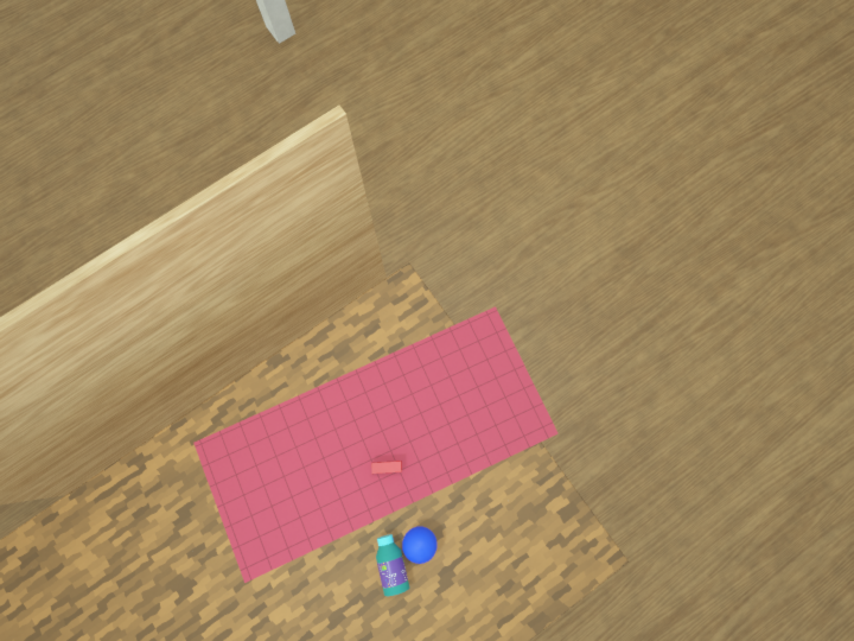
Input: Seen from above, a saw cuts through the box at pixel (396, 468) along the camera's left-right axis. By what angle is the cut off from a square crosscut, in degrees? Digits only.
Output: 86
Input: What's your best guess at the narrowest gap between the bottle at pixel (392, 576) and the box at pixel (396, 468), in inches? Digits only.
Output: 4.6
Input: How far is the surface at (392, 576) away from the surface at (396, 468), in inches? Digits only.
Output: 7.7
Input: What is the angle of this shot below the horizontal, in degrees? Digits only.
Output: 78
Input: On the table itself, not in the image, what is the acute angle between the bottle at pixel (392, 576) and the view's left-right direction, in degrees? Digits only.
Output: 76
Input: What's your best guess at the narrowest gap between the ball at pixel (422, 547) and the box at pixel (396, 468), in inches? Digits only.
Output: 4.2
